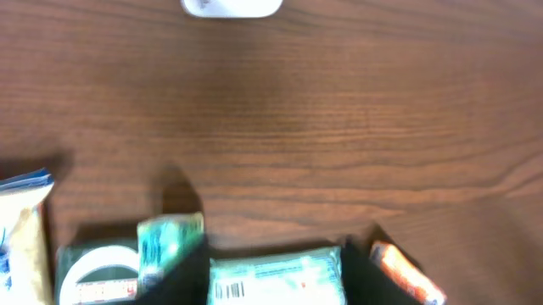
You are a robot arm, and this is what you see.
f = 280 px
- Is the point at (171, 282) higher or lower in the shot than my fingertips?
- The point at (171, 282) is lower in the shot.
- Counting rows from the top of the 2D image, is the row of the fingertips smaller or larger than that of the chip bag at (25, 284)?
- The row number is smaller for the fingertips.
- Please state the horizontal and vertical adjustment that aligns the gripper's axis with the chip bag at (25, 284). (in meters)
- It's 0.152 meters left and 0.075 meters down.
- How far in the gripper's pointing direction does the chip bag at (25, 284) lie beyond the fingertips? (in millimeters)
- About 45 millimeters, forward only.
